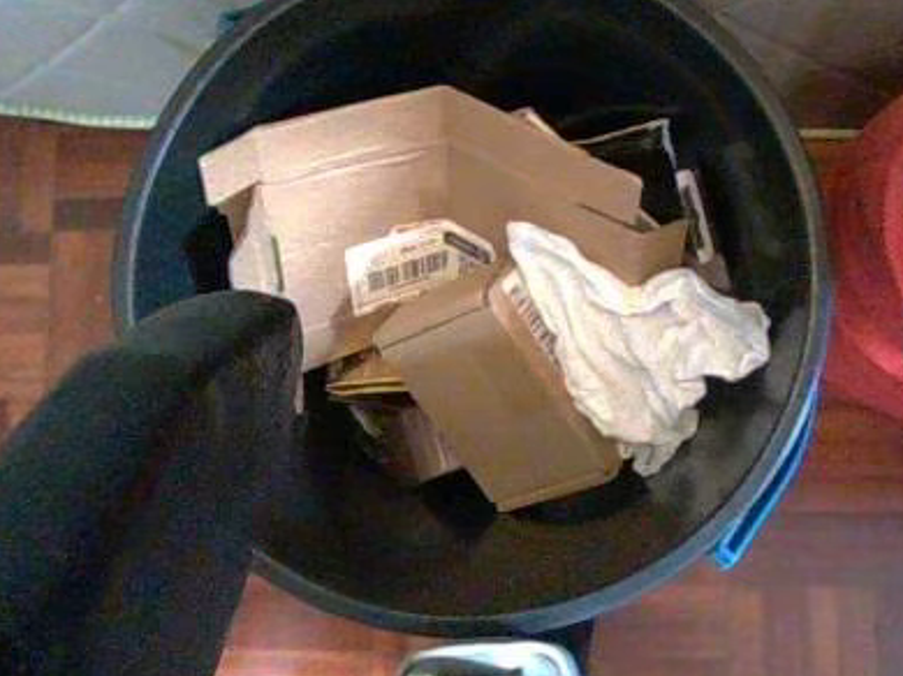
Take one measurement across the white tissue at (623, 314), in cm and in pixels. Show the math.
True size ≈ 12.0 cm
Endpoints: (534, 225), (703, 394)
Size in the image = √((703 − 534)² + (394 − 225)²) = 239 px
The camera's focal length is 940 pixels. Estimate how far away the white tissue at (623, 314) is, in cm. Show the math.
Distance from the camera = focal length × true size / size in the image = 940 × 12.0 / 239 = 47.2 cm
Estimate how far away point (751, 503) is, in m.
0.388
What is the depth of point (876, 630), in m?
0.663
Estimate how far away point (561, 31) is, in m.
0.462
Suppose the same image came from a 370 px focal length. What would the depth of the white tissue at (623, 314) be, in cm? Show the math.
Distance from the camera = focal length × true size / size in the image = 370 × 12.0 / 239 = 18.6 cm
